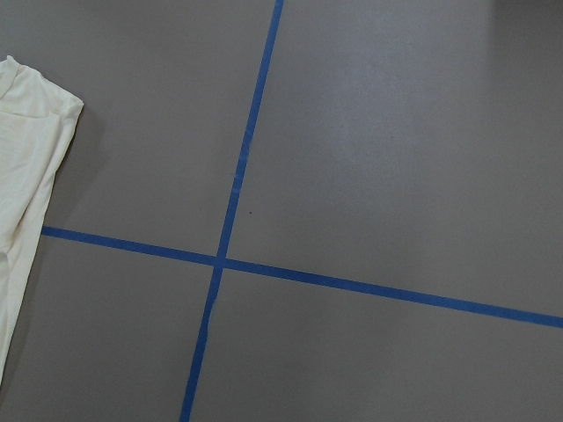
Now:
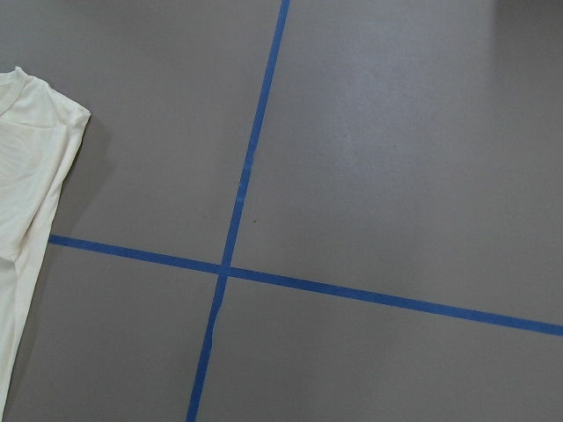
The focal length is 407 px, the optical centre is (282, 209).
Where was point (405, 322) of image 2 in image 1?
[402, 314]
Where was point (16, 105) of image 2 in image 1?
[7, 95]
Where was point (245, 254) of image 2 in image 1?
[241, 246]
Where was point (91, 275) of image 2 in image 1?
[85, 267]
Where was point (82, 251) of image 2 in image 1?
[75, 243]
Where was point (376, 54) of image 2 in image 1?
[374, 44]
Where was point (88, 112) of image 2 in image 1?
[81, 102]
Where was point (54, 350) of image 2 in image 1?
[47, 343]
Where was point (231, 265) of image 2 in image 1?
[227, 256]
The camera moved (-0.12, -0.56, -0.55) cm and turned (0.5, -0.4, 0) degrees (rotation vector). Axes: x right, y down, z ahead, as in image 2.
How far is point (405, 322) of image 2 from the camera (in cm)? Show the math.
In image 1: (402, 314)
Lens distortion: small
Without the rotation = (402, 314) rotated by (-0.5, 0.4, 0) degrees = (405, 318)
Parallax in y = 318 − 322 = -4 px, too small to triangulate
Depth ≈ 40.1 cm
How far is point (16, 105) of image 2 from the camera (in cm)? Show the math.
In image 1: (7, 95)
Lens distortion: small
Without the rotation = (7, 95) rotated by (-0.5, 0.4, 0) degrees = (12, 99)
Parallax in y = 99 − 105 = -6 px, too small to triangulate
Depth ≈ 49.4 cm
